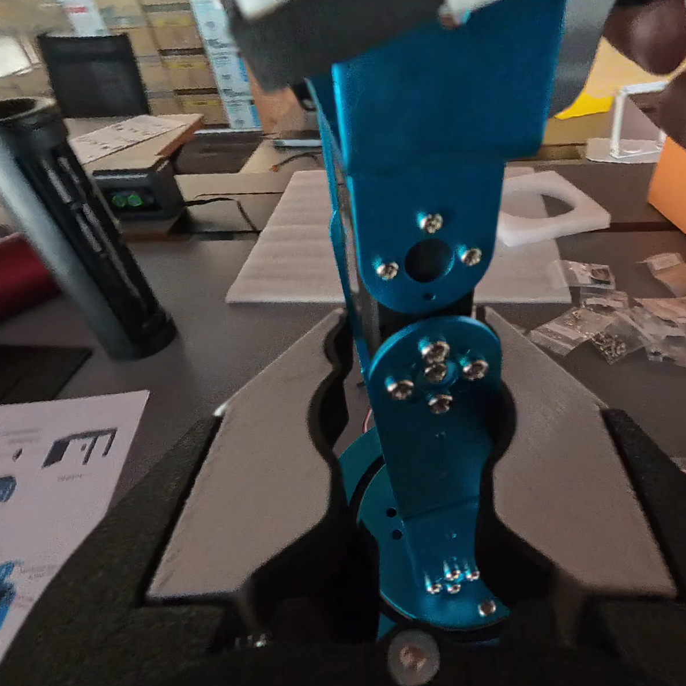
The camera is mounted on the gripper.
Operator: Could you check if the grey table near (203, 343) is closer to the camera than 690 millimeters? Reply YES or NO.
Robot: YES
Operator: Find the distance between the spot at (21, 445) and the grey table near (203, 343). Roughly is fine.
Robot: around 136 millimeters
Operator: Work out which of the blue metal servo assembly near (424, 259) and the spot at (51, 0) is closer to the camera.
Robot: the blue metal servo assembly near (424, 259)
Operator: farther from camera: the spot at (516, 204) or the spot at (658, 526)?
Robot: the spot at (516, 204)
Operator: For this image, determine the depth of the spot at (21, 445). Roughly is fine.
Robot: around 359 millimeters
Operator: When you look at this picture and think about how far things are from the camera, which would you say is nearer, the spot at (95, 207) or the spot at (384, 629)?
Robot: the spot at (384, 629)
Operator: Between the spot at (203, 350) and the blue metal servo assembly near (424, 259), what's the distance? Roughly is fine.
Robot: around 357 millimeters
Operator: From the camera, how far is the spot at (203, 350)? Roughly is fine.
Robot: around 408 millimeters
